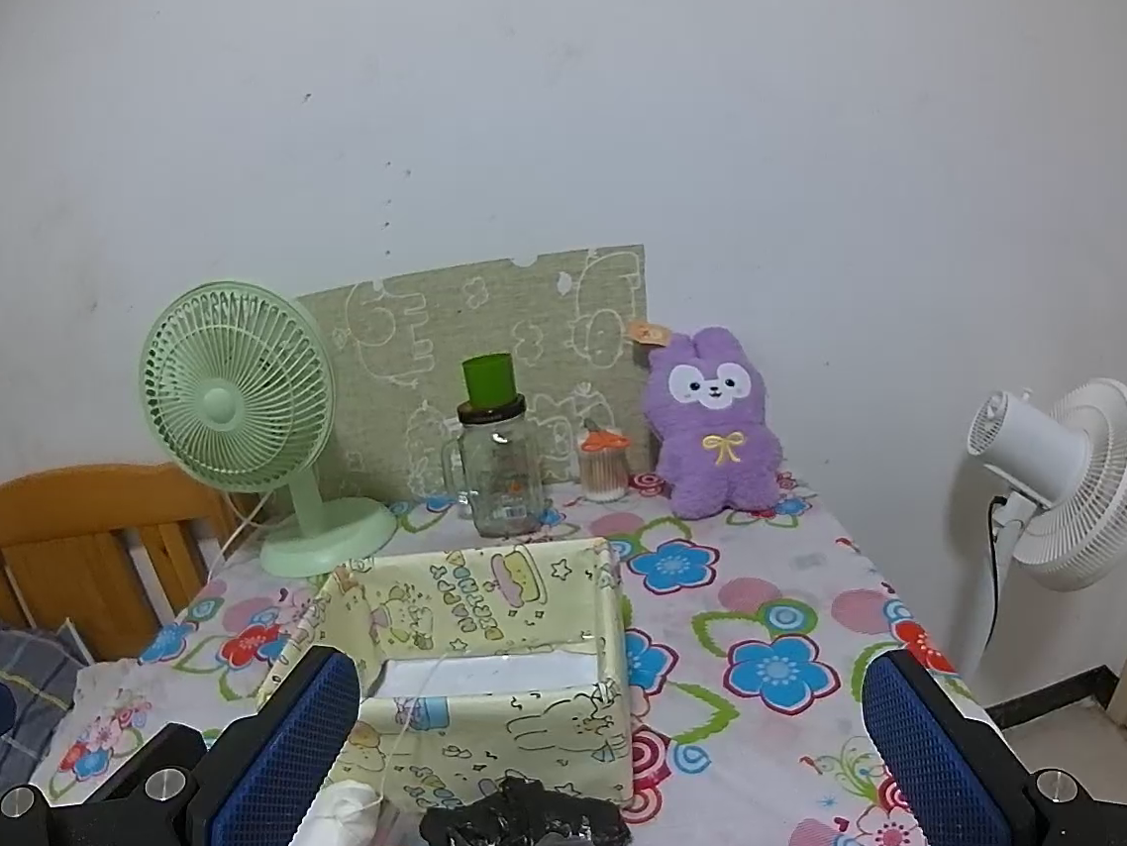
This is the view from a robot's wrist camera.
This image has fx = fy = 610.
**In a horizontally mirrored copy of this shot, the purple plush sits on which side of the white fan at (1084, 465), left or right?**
Right.

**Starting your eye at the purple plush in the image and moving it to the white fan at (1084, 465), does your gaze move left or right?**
Right.

